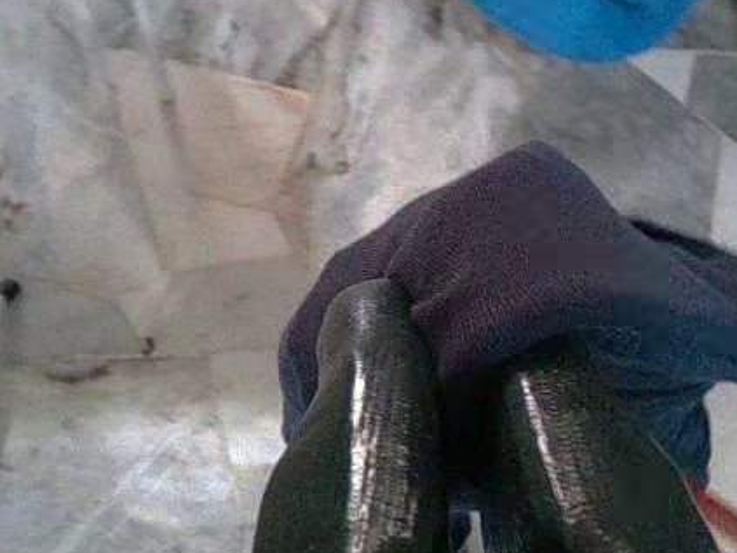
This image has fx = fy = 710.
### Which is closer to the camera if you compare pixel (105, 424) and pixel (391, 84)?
pixel (105, 424)

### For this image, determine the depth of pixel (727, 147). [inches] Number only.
38.1

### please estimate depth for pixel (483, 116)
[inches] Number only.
39.3

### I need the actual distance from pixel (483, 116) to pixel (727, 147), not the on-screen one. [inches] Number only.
13.6

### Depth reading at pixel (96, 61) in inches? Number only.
40.6

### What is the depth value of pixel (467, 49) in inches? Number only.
40.7

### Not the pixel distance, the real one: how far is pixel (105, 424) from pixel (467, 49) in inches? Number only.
28.2

